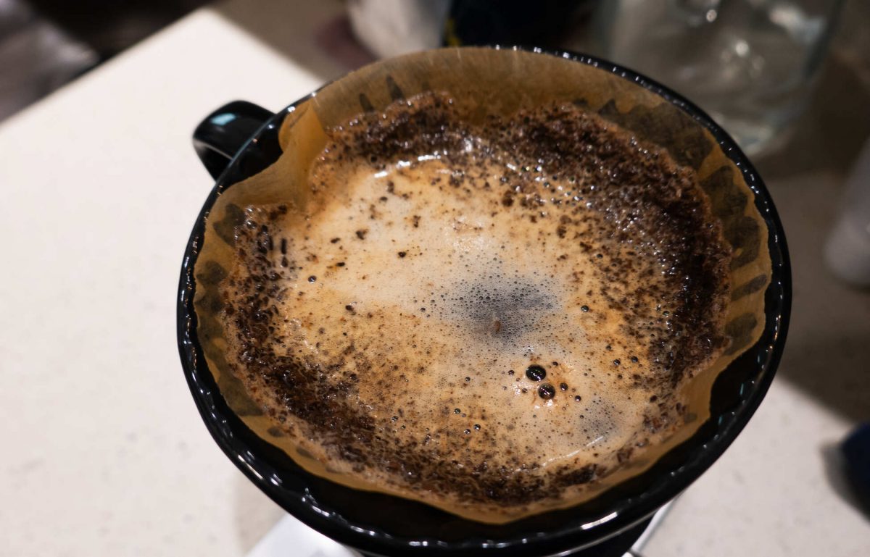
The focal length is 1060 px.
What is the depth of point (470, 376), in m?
0.190
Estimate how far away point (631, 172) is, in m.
0.209
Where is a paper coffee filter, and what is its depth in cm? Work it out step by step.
Location: (477, 100)
Opposite edges: (207, 222), (755, 208)
Size in pixels = √((755 - 207)² + (222 - 208)²) = 548 px
Real size ≈ 10.4 cm
Distance from the camera = focal length × real size / size in pixels = 1060 × 10.4 / 548 = 20.1 cm
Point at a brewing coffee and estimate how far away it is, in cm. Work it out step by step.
Location: (479, 303)
Opposite edges: (225, 327), (726, 278)
Size in pixels = √((726 - 225)² + (327 - 278)²) = 503 px
Real size ≈ 9.4 cm
Distance from the camera = focal length × real size / size in pixels = 1060 × 9.4 / 503 = 19.8 cm
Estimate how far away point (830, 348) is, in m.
0.264
